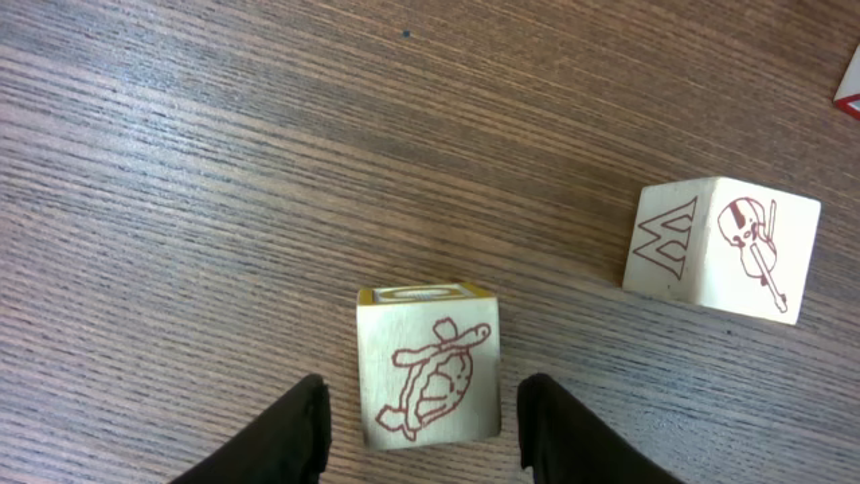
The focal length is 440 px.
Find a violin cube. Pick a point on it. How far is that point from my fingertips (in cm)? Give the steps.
Where the fingertips would meet: at (427, 397), depth ~ 9.5 cm
Violin cube: at (722, 252), depth ~ 10.1 cm
Ahead = object depth - fingertip depth = 10.1 - 9.5 = 0.6 cm
Right of the fingertips ~ 6.8 cm
Down from the fingertips ~ -3.2 cm
Total distance = sqrt(ahead**2 + right**2 + down**2) = sqrt(0.6**2 + 6.8**2 + (-3.2)**2) = 7.5 cm
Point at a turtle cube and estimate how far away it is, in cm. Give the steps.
Position in the image: (429, 365)
Edge pixels: (359, 369), (497, 363)
Size in pixels = sqrt((497 - 359)**2 + (369 - 363)**2) = 138 px
Physical size ~ 2.9 cm
Depth = focal length * physical size / size in pixels = 440 * 2.9 / 138 = 9.2 cm
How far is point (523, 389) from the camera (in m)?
0.10
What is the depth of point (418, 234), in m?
0.12
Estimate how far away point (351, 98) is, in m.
0.12
